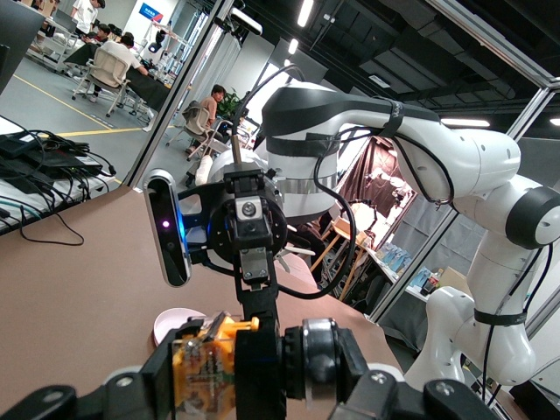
(1) Work out how far the spot at 202,392 is from the spot at 28,211. I need it in mm. Return JSON.
Solution: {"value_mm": 956}
(2) Please give distance of the spot at 500,374 from the spot at 76,194. I need it in mm. Return JSON.
Solution: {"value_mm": 1246}
(3) Range to the spot at 76,194? I need it in mm. Return JSON.
Solution: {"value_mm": 1093}
(4) Estimate how far from the lens the spot at 21,184 is. I need it in mm. Return JSON.
Solution: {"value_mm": 926}
(5) Say the depth of the spot at 480,402. I need it in mm. Return JSON.
Solution: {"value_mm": 97}
(6) In this picture, how far from the camera is the spot at 202,392? I need it in mm. Return JSON.
Solution: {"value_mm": 125}
(7) What is the distance between the spot at 70,277 and the spot at 21,184, measured point to point? I need it in mm. Return JSON.
Solution: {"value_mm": 383}
